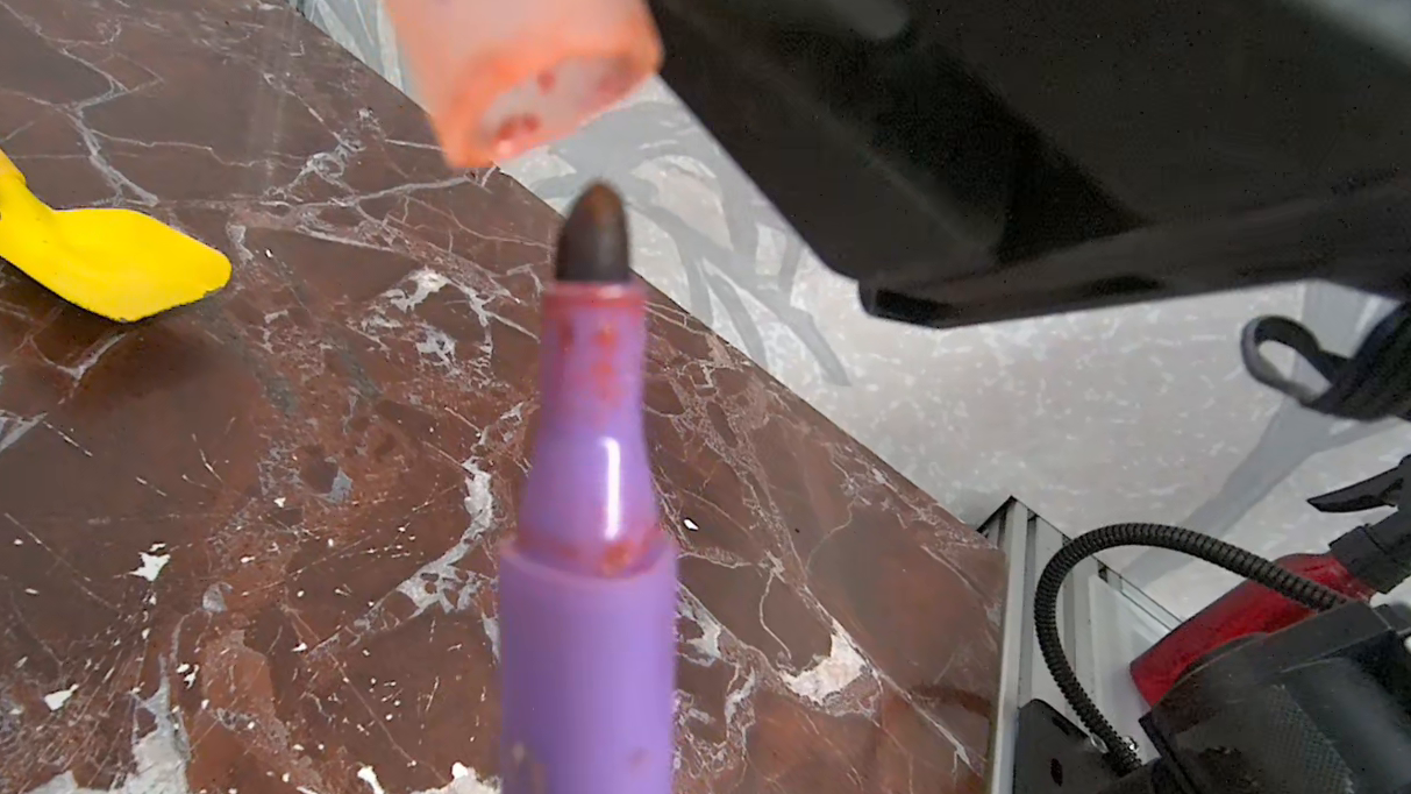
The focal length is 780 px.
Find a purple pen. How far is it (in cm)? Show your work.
Position in the image: (589, 564)
Opposite edges: (501, 688), (673, 688)
Size in the image = 673 − 501 = 172 px
Physical size ≈ 1.3 cm
Distance from the camera = focal length × physical size / size in the image = 780 × 1.3 / 172 = 5.9 cm
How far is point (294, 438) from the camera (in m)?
0.33
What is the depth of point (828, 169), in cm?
7.2
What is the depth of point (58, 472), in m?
0.27
